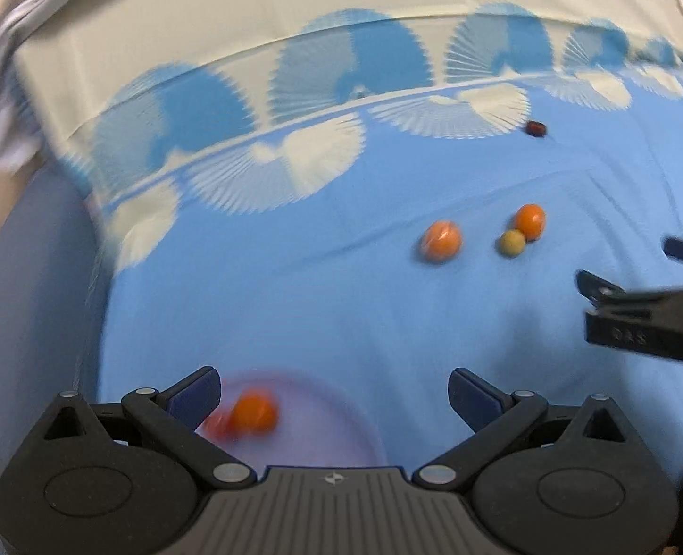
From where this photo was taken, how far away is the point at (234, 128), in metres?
0.485
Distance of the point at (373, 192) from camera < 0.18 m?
no
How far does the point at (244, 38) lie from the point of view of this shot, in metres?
0.408
